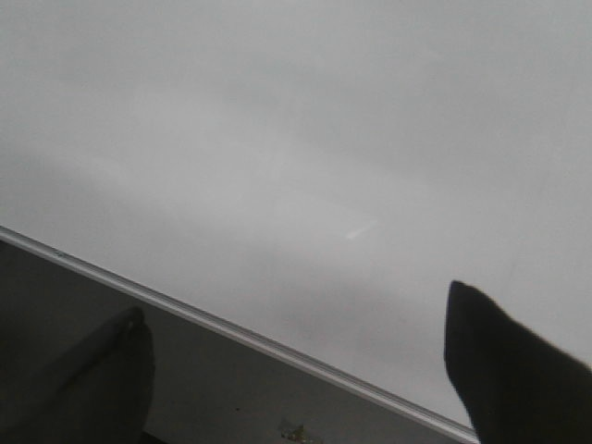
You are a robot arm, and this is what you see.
Would you say the point at (520, 152) sits under 20 inches away from the camera?
1: Yes
2: No
-> 1
The point at (559, 389) — depth?
1: 6 inches
2: 3 inches
-> 2
Identify the one closer to the camera: the point at (206, 323) or the point at (424, 278).
1: the point at (206, 323)
2: the point at (424, 278)
-> 2
How far away from the viewer does the point at (394, 30) sit?
1: 3 inches
2: 9 inches
3: 5 inches
4: 18 inches
-> 2
For this image, is the point at (14, 60) less than 30 inches away from the camera?
1: Yes
2: No
-> 1
Find the distance between the point at (202, 275) and the camera.
1: 15 inches
2: 26 inches
-> 1
